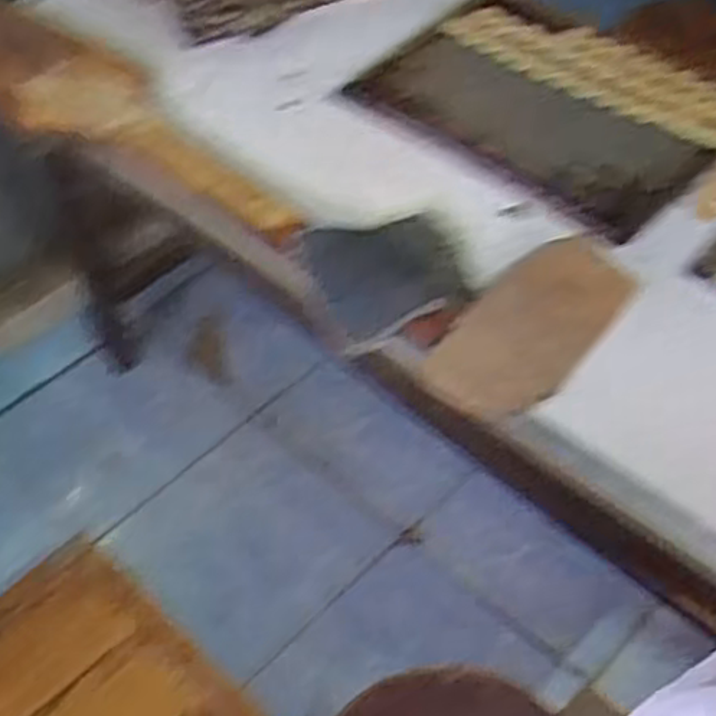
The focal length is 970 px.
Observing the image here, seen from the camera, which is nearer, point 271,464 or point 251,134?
point 251,134

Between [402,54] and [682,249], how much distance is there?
523mm

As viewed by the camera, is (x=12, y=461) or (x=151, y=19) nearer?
(x=151, y=19)

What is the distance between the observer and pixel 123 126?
4.232ft

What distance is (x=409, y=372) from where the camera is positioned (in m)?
0.99

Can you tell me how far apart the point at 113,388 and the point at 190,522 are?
1.297 feet

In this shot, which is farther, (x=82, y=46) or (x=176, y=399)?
(x=176, y=399)

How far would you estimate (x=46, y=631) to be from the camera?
1510mm

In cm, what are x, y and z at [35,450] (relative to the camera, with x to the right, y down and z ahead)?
(-65.5, 18.7, 196.5)

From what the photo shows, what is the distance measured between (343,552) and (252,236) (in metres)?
0.80

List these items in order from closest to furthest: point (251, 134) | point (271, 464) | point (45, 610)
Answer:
point (251, 134)
point (45, 610)
point (271, 464)

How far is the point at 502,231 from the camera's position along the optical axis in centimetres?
114.4

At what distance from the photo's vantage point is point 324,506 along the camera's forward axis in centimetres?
180.6

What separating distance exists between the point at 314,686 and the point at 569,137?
0.95 m

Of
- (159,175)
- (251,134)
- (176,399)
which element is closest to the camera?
(159,175)

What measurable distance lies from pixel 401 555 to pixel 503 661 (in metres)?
0.26

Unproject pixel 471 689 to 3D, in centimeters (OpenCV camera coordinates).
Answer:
(12.0, 34.9, 101.4)

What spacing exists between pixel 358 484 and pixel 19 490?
69.7cm

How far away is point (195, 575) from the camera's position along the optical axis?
1.67 m

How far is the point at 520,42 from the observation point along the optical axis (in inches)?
55.07

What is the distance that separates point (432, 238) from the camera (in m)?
1.14

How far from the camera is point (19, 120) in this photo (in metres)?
1.27

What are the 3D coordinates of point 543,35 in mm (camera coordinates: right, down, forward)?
(267, -463, 1416)
